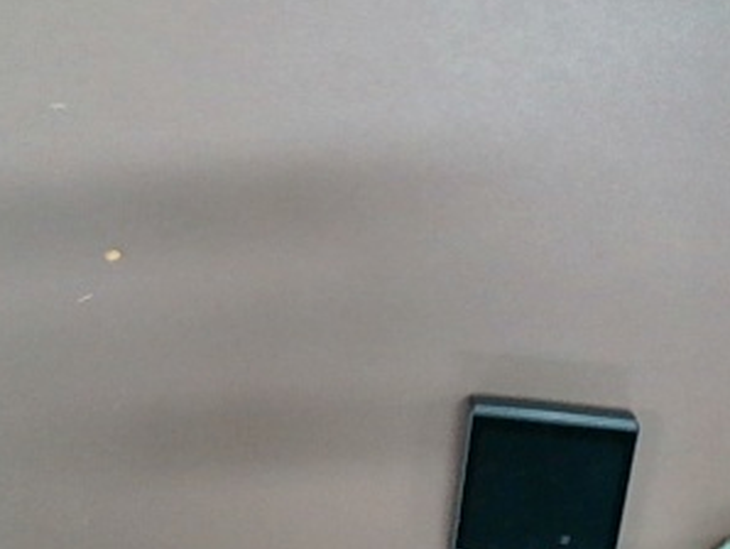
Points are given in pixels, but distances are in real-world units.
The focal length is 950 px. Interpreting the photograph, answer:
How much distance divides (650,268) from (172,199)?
198 mm

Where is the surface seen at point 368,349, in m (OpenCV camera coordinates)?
(0.002, 0.032, 0.401)

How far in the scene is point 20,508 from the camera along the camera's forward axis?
1.385 feet

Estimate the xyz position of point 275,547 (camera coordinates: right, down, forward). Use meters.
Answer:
(-0.040, 0.123, 0.420)

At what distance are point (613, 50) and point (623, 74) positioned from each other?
1.0 centimetres

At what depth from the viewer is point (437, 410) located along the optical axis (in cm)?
40.5

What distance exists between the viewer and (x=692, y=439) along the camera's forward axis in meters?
0.401

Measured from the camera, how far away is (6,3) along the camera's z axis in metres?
0.383

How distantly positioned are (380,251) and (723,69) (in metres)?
0.154

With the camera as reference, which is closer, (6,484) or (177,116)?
(177,116)

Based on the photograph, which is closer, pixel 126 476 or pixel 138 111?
pixel 138 111

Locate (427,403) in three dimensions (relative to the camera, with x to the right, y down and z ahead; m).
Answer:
(0.027, 0.055, 0.404)

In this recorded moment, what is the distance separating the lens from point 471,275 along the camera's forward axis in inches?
15.47

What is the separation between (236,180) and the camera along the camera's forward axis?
39.1 cm

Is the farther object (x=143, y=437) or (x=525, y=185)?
(x=143, y=437)

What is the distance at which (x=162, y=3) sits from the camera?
37.9 centimetres

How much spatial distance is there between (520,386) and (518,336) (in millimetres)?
22

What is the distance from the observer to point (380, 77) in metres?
0.380

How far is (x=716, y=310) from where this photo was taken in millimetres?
390

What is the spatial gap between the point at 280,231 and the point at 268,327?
41mm

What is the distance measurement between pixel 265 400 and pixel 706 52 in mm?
229
